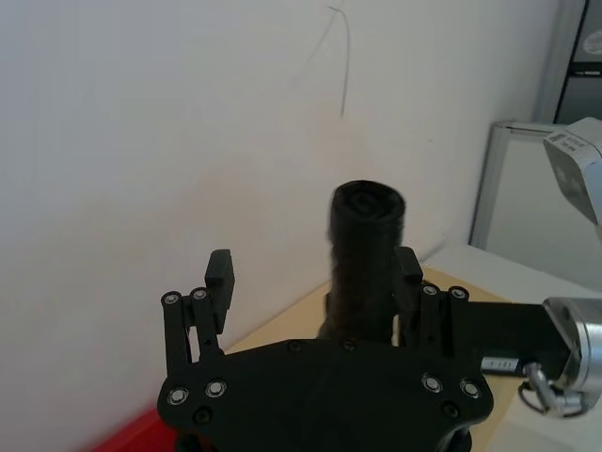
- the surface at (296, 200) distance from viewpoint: 0.43 m
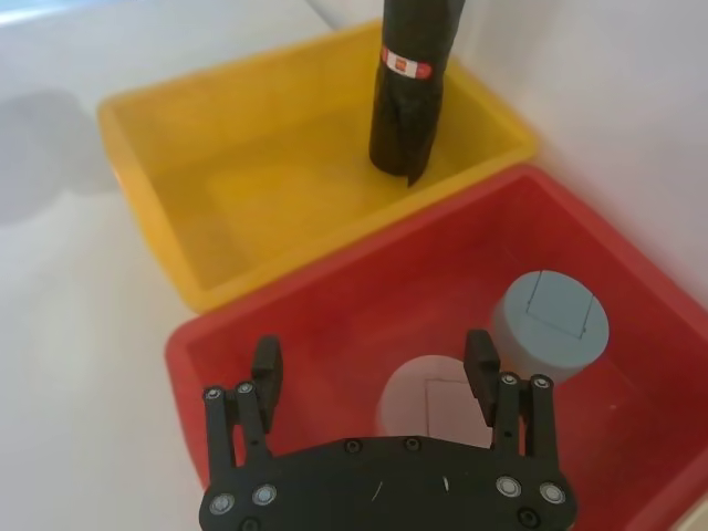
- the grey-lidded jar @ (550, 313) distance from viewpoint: 0.20 m
